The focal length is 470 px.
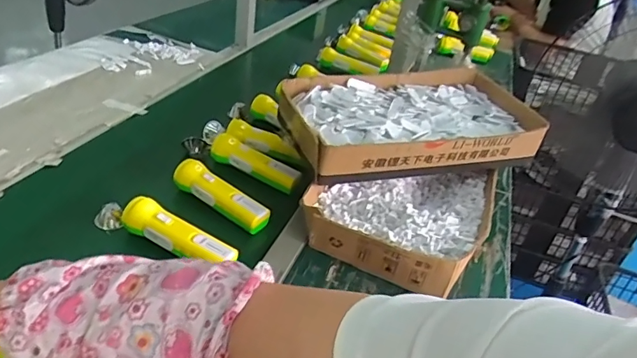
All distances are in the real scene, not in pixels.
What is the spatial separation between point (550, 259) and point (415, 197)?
110.0 centimetres

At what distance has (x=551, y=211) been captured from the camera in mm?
1557

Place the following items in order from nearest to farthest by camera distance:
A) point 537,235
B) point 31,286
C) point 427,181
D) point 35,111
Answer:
point 31,286 < point 427,181 < point 35,111 < point 537,235

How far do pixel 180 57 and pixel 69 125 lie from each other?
406 mm

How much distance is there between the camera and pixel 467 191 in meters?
0.797

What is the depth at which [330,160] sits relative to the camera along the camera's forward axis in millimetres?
676

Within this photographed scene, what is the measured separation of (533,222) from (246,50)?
3.587 feet

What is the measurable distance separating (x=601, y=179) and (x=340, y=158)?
76.5cm

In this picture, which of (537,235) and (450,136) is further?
(537,235)

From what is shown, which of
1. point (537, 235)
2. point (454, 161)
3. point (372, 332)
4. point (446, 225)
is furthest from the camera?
point (537, 235)

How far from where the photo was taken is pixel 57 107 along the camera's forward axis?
0.948m

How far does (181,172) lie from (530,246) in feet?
4.382

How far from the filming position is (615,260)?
5.088ft

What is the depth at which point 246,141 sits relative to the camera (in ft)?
2.864

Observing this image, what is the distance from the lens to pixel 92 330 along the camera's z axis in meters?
0.366

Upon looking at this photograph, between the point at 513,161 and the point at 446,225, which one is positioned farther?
the point at 513,161

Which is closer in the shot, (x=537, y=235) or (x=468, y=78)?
(x=468, y=78)

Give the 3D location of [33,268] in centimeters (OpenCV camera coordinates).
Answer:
(-24.5, 7.7, 40.7)

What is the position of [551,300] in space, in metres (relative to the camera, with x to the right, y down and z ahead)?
(0.133, 0.070, 0.271)

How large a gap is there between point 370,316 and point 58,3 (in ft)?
5.694

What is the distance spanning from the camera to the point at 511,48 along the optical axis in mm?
1770

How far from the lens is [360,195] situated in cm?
75.5

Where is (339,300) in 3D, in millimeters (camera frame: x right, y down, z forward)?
(16, 93, 361)
